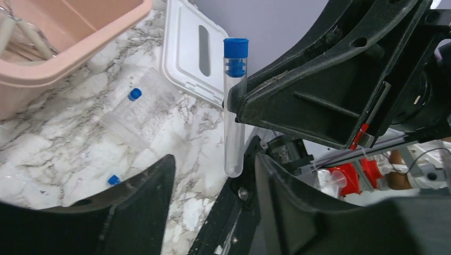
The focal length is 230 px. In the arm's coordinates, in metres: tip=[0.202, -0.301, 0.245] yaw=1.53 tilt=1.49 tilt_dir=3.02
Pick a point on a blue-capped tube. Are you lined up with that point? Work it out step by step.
Blue-capped tube: pixel (235, 44)
Spot straight below the gripper: (216, 159)
Offset right in the image ≈ -0.036 m, ignoring height (the point only appears right of the landing spot because of the viewpoint)
Offset up in the image ≈ 0.031 m
Image right, in the arm's axes = (cos(yaw), sin(yaw)) = (cos(1.53), sin(1.53)) = (0.041, 0.999)
Image up, in the arm's axes = (-sin(yaw), cos(yaw)) = (-0.999, 0.041)
Move = offset right · image right + offset up · image up = -0.036 · (0.041, 0.999) + 0.031 · (-0.999, 0.041) = (-0.032, -0.035) m
New position = tip + move = (0.202, -0.301) + (-0.032, -0.035) = (0.170, -0.336) m
Length of the move = √((-0.032)² + (-0.035)²) = 0.047 m
Lined up (within 0.02 m)? 0.047 ≥ 0.02, so no
